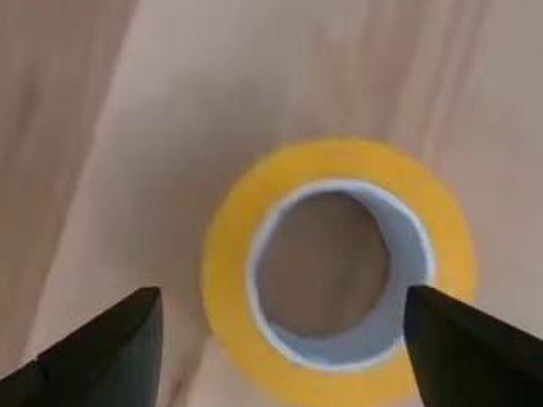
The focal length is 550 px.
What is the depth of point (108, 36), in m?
0.141
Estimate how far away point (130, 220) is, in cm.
14.1
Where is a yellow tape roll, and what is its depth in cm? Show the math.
Location: (341, 373)
Edge pixels: (261, 387), (406, 157)
Size in the image = √((406 - 261)² + (387 - 157)²) = 272 px
Physical size ≈ 5.9 cm
Depth = focal length × physical size / size in the image = 550 × 5.9 / 272 = 11.9 cm
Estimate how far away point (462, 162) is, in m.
0.147
